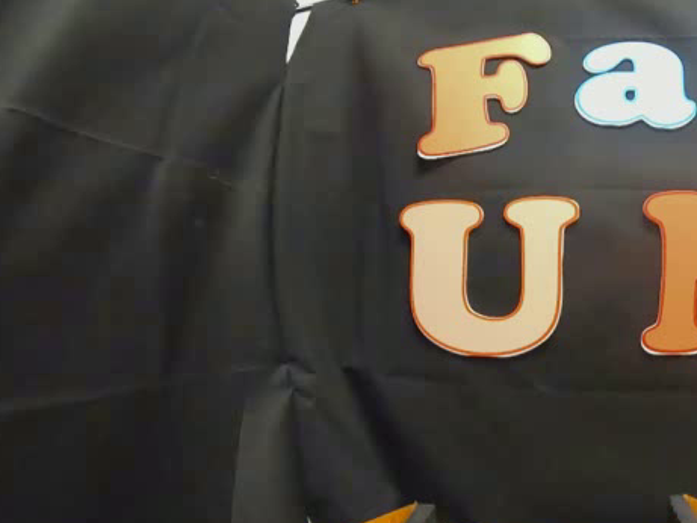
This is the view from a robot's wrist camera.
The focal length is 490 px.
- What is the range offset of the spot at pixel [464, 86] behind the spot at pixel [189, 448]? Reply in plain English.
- With the spot at pixel [189, 448] set to zero depth, the spot at pixel [464, 86] sits at 20.9 centimetres.
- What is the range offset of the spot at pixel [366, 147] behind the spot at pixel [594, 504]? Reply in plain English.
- With the spot at pixel [594, 504] set to zero depth, the spot at pixel [366, 147] sits at 29.3 centimetres.
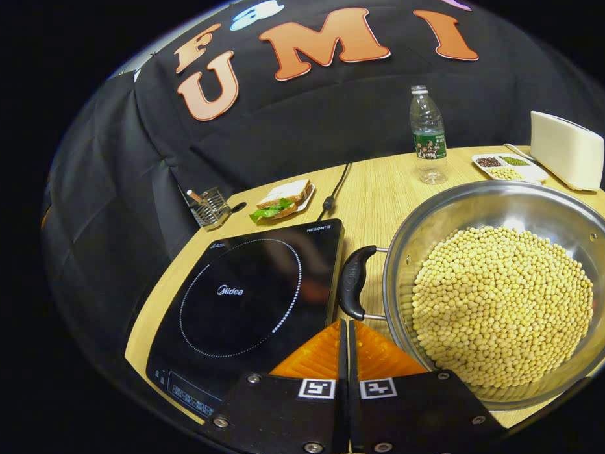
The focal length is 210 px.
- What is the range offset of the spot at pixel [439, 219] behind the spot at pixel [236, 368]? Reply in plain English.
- With the spot at pixel [236, 368] set to zero depth, the spot at pixel [439, 219] sits at 4.3 centimetres.
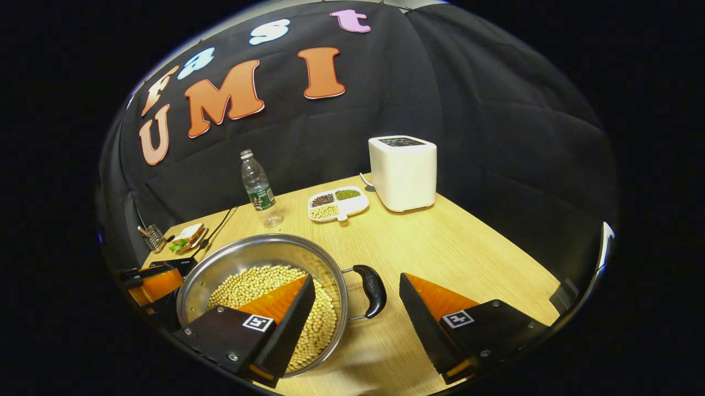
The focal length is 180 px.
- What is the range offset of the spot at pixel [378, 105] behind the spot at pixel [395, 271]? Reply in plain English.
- With the spot at pixel [395, 271] set to zero depth, the spot at pixel [378, 105] sits at 38.1 centimetres.
